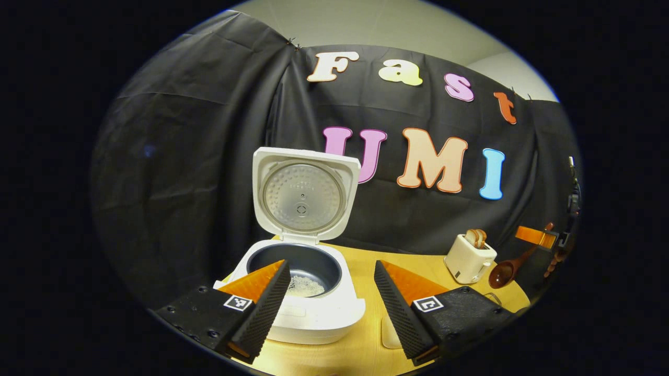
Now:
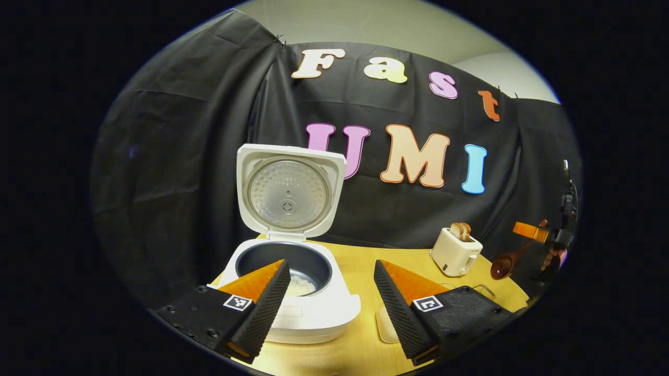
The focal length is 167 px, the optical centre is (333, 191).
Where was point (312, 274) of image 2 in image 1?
[323, 277]
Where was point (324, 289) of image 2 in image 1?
[332, 291]
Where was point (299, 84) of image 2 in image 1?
[315, 88]
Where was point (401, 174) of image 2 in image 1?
[418, 178]
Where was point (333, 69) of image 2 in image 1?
[348, 72]
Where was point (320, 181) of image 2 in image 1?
[334, 185]
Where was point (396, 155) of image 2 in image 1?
[413, 160]
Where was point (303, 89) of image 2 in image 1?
[319, 92]
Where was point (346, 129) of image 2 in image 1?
[362, 133]
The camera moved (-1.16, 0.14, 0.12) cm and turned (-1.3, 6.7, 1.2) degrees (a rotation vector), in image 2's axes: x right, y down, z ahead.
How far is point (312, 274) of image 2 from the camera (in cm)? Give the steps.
In image 1: (323, 277)
Lens distortion: too large to triangulate
Depth ≈ 36.3 cm
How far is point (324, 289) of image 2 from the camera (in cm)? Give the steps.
In image 1: (332, 291)
Lens distortion: too large to triangulate
Depth ≈ 24.0 cm
